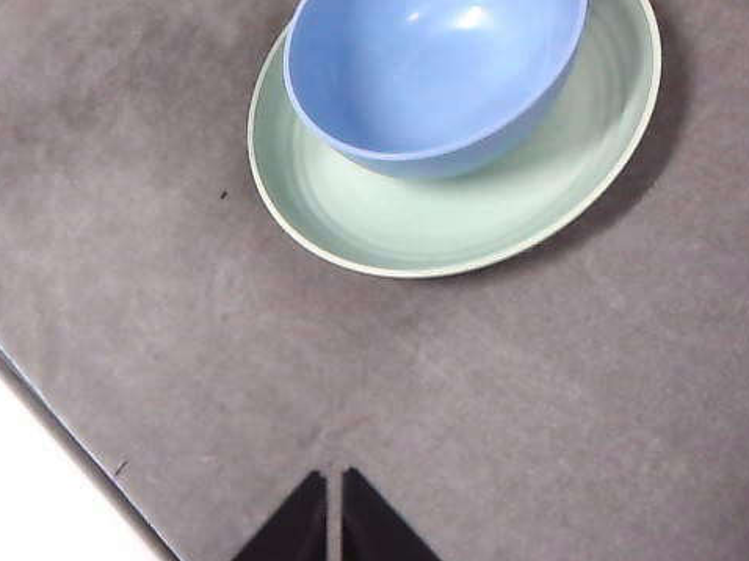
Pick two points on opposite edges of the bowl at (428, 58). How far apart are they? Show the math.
True size ≈ 13.0 cm
Opposite edges: (284, 64), (571, 64)
Size in the image = 571 - 284 = 287 px
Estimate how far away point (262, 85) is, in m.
0.384
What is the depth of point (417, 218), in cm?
34.8
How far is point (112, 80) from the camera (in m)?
0.462
